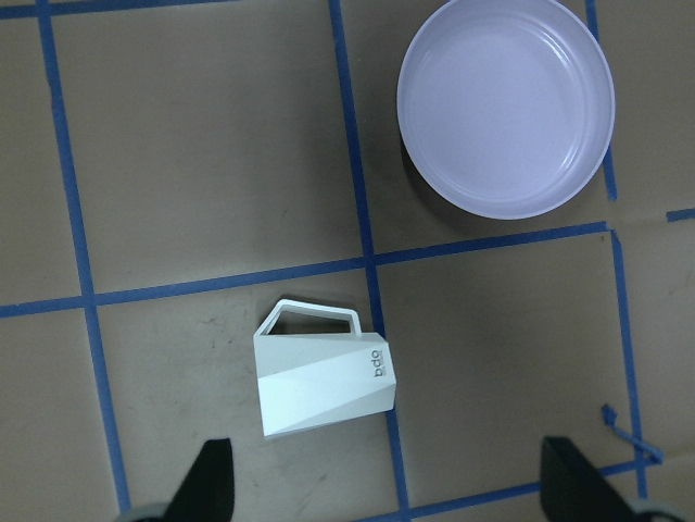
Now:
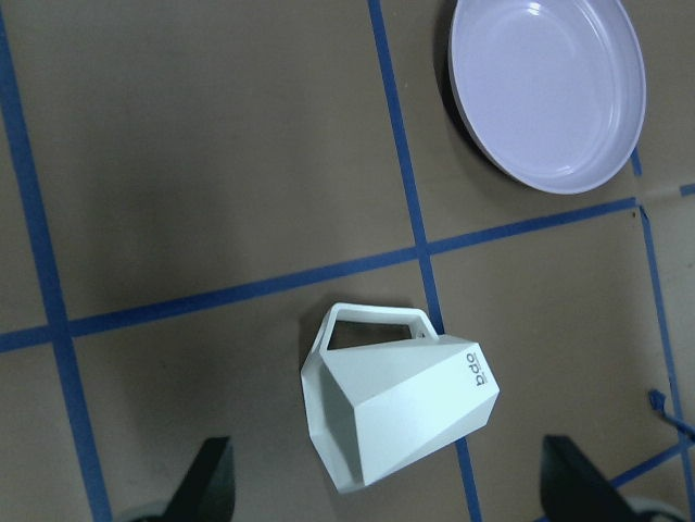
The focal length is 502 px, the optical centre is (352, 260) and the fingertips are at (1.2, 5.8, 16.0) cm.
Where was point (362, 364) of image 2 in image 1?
[280, 348]
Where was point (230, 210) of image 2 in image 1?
[209, 222]
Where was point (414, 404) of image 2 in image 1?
[313, 383]
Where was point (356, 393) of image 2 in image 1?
[264, 369]
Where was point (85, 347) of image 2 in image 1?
[105, 313]
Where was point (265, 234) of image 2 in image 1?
[235, 241]
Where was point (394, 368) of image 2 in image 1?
[304, 354]
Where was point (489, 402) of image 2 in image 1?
[386, 391]
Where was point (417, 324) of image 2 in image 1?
[351, 321]
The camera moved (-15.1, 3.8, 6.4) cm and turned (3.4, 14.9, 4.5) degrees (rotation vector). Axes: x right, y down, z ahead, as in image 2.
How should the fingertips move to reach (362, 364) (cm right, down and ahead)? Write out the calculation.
Match in image 1: (280, 348)
Lens distortion: small
With the camera's turn undone = (280, 348) rotated by (-3.4, -14.9, -4.5) degrees = (146, 398)
Disparity in x = 146 - 362 = -216 px
Pixels from centre = 146 - 352 = -206 px
Depth = (focal length * move right - pixels from centre * move ahead) / disparity = (502 * (-15.1) - (-206) * 6.4) / (-216) = (-7580.2 - (-1318.4)) / (-216) = -6261.8 / (-216) = 29.0 cm
Right of the camera = (x - centre x) * depth / focal length = (362 - 352) * 29.0 / 502 = 0.6 cm
Down from the camera = (y - centre y) * depth / focal length = (364 - 260) * 29.0 / 502 = 6.0 cm
From the fingertips = (right, down, depth) - fingertips = (0.6, 6.0, 29.0) - (1.2, 5.8, 16.0) = (-0.6, 0.2, 13.0) cm
Would closing now pinch that exact spot? no
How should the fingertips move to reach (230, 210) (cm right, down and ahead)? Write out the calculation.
Match in image 1: (209, 222)
Lens distortion: small
With the camera's turn undone = (209, 222) rotated by (-3.4, -14.9, -4.5) degrees = (52, 267)
Disparity in x = 52 - 230 = -178 px
Pixels from centre = 52 - 352 = -300 px
Depth = (focal length * move right - pixels from centre * move ahead) / disparity = (502 * (-15.1) - (-300) * 6.4) / (-178) = (-7580.2 - (-1920)) / (-178) = -5660.2 / (-178) = 31.8 cm
Right of the camera = (x - centre x) * depth / focal length = (230 - 352) * 31.8 / 502 = -7.7 cm
Down from the camera = (y - centre y) * depth / focal length = (210 - 260) * 31.8 / 502 = -3.2 cm
From the fingertips = (right, down, depth) - fingertips = (-7.7, -3.2, 31.8) - (1.2, 5.8, 16.0) = (-8.9, -9.0, 15.8) cm
Would closing now pinch that exact spot? no
